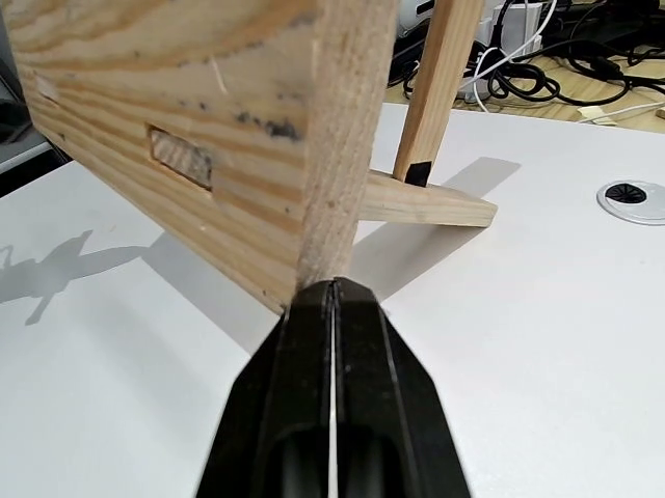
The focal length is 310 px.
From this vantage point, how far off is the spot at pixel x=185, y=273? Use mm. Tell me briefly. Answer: The z-distance from the camera to the spot at pixel x=185, y=273 is 288 mm.
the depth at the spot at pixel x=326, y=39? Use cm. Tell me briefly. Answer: From where the picture was taken, the spot at pixel x=326, y=39 is about 6.8 cm away.
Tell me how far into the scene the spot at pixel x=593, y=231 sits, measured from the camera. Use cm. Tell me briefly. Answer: In this image, the depth of the spot at pixel x=593, y=231 is roughly 22.7 cm.
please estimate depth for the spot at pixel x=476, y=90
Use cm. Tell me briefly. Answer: The z-distance from the camera to the spot at pixel x=476, y=90 is 40.2 cm.
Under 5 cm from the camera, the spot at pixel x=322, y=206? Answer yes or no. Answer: no
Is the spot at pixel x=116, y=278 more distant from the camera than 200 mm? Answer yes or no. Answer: yes
